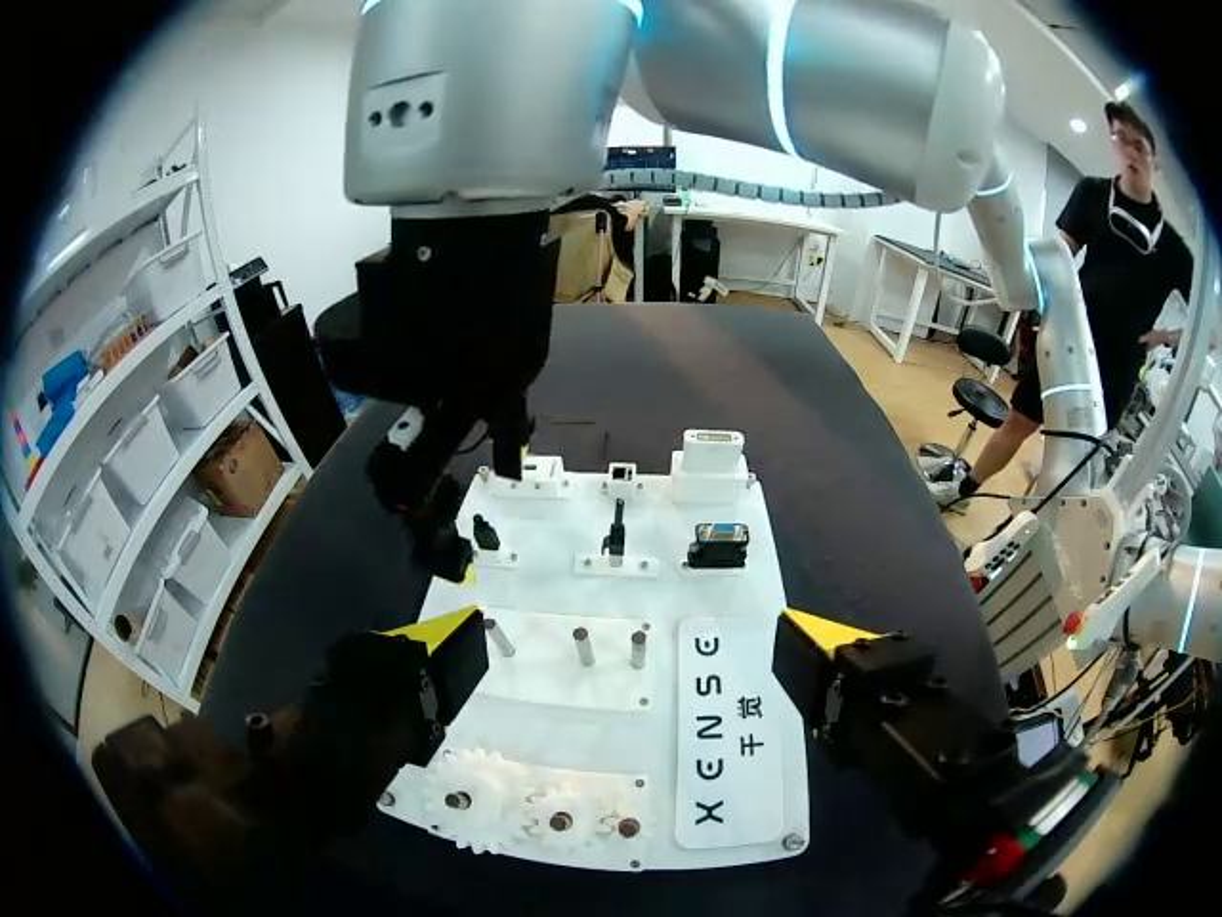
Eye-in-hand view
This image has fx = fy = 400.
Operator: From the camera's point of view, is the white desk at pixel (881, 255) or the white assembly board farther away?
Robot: the white desk
